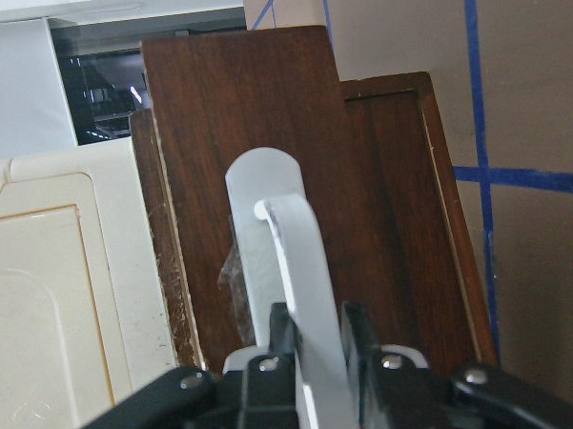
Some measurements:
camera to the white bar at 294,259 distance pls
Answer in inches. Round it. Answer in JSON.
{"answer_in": 6}

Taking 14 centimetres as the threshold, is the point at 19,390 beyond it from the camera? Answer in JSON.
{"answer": true}

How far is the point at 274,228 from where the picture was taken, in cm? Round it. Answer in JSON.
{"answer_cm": 15}

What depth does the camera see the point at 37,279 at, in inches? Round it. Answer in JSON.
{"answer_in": 10}

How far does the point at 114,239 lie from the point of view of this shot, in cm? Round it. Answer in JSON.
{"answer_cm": 27}

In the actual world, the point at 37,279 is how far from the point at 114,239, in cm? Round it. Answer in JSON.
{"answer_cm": 5}

